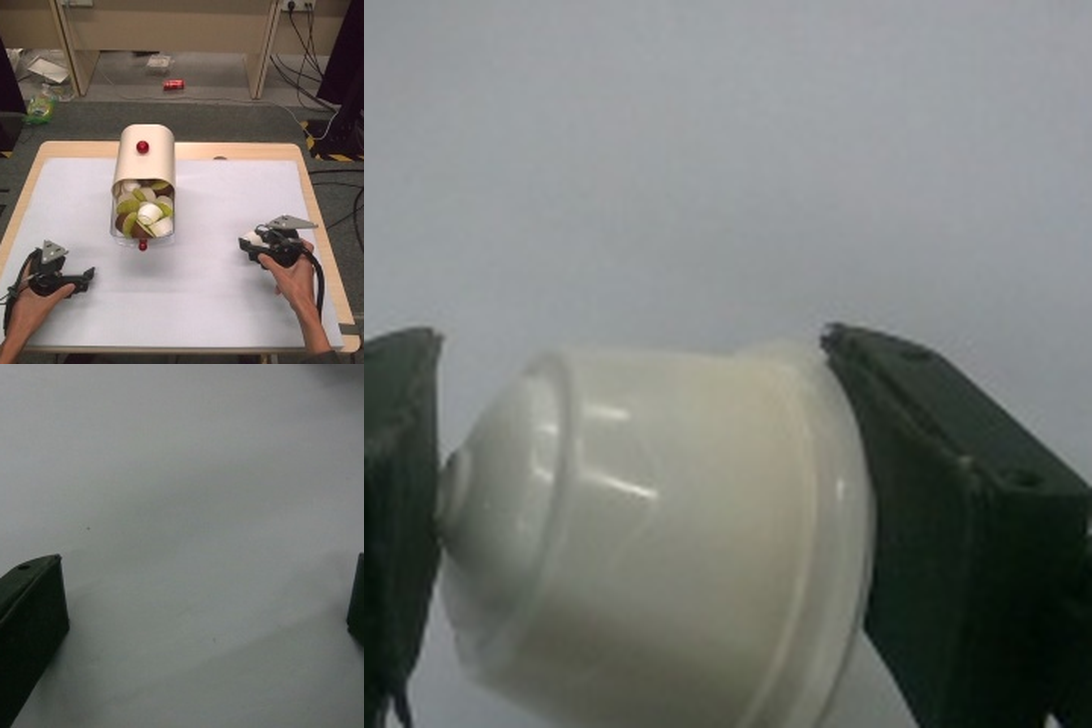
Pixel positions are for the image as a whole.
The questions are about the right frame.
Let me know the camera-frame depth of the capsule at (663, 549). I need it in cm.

Approximately 8.3 centimeters.

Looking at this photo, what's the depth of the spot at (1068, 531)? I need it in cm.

I'd estimate 7.7 centimeters.

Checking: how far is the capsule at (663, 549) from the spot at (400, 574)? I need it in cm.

Best guess: 2.3 centimeters.

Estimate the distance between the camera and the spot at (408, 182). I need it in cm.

Roughly 19.5 centimeters.

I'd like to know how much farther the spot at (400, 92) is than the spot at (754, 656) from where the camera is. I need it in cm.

Around 12.6 centimeters deeper.

